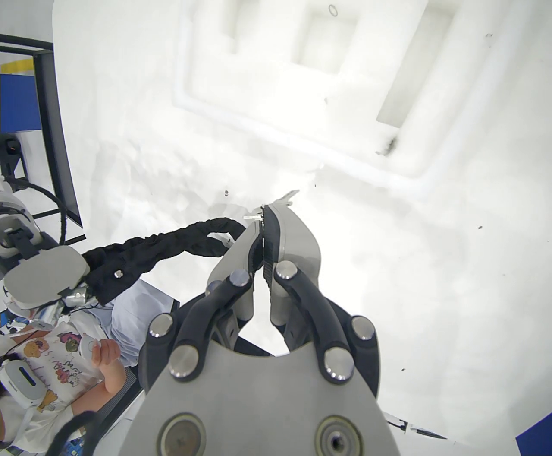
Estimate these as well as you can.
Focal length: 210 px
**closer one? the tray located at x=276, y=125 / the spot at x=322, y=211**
tray located at x=276, y=125

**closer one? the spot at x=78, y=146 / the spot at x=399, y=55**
spot at x=399, y=55

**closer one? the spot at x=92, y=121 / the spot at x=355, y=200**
spot at x=355, y=200

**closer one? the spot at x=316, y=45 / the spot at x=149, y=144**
spot at x=316, y=45

